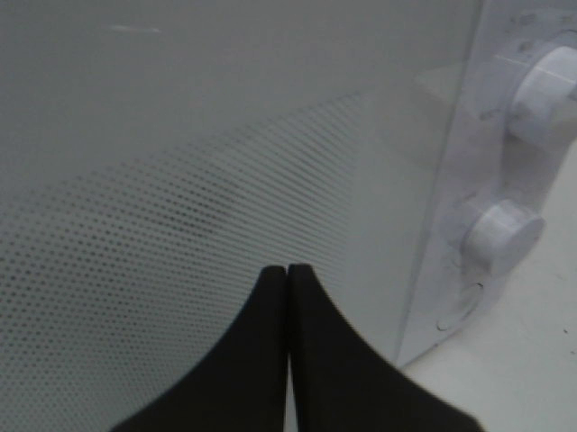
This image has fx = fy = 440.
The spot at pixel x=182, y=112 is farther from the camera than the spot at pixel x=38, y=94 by 2.2 centimetres.
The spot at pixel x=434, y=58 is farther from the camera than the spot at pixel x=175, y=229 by 3.0 centimetres.
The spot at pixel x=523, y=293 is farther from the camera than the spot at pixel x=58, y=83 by 22.4 centimetres.
